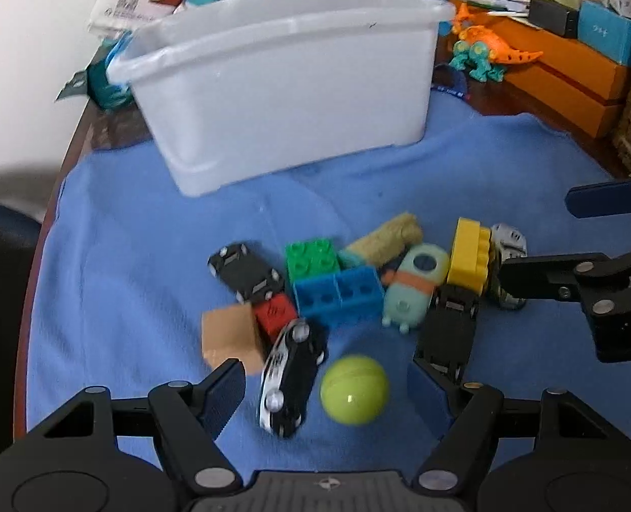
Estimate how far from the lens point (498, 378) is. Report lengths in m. 0.181
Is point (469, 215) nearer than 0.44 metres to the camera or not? Yes.
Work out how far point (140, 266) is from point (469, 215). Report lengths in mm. 250
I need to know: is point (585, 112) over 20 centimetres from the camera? Yes.
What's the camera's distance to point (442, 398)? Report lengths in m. 0.097
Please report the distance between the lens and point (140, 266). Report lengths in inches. 10.4
